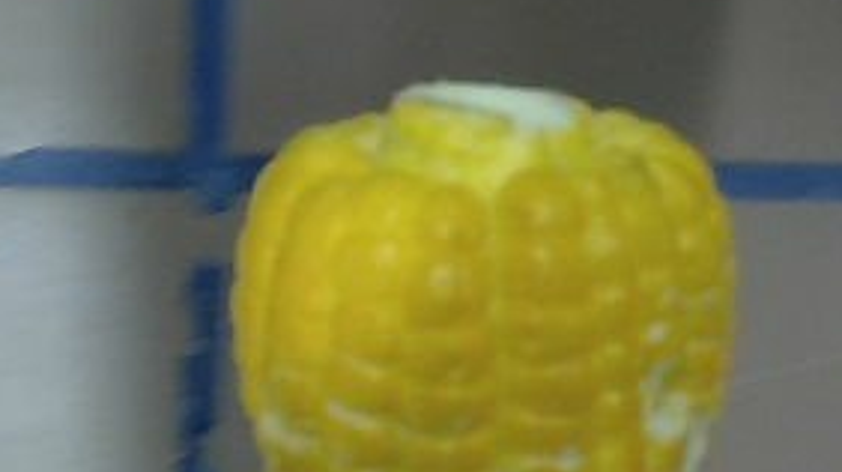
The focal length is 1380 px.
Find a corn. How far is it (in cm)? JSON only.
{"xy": [488, 273], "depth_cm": 13.3}
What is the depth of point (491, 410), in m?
0.133
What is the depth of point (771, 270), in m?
0.351
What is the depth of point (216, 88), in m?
0.319
